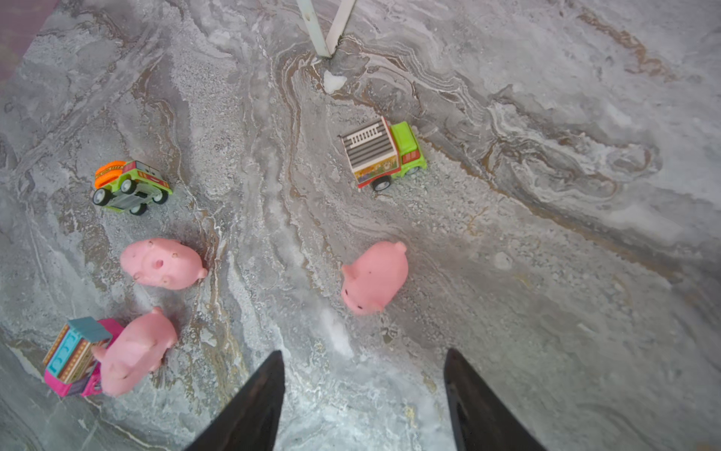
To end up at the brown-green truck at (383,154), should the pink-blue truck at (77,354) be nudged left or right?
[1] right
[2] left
1
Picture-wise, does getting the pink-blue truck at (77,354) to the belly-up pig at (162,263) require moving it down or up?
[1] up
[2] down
1
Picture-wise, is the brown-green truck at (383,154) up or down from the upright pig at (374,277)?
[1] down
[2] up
2
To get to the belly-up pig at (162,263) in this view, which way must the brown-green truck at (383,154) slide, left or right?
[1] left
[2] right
1
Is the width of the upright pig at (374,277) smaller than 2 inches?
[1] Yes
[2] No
1
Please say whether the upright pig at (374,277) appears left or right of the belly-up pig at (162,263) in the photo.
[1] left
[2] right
2
